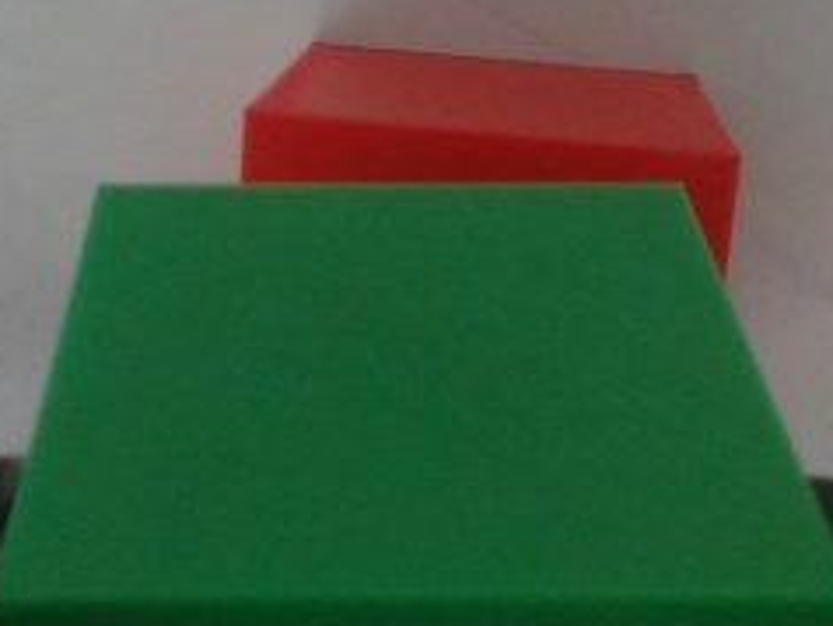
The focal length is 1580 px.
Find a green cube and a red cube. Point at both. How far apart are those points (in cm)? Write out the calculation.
Green cube: at (414, 459), depth: about 10.0 cm
Red cube: at (495, 141), depth: about 15.7 cm
Offset across the image: about 2.5 cm
Depth offset = 15.7 - 10.0 = 5.7 cm
Distance = sqrt(offset across the image^2 + depth offset^2) = sqrt(2.5^2 + 5.7^2) = 6.2 cm
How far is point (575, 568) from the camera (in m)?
0.093
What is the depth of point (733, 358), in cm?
11.5
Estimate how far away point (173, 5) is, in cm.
20.2
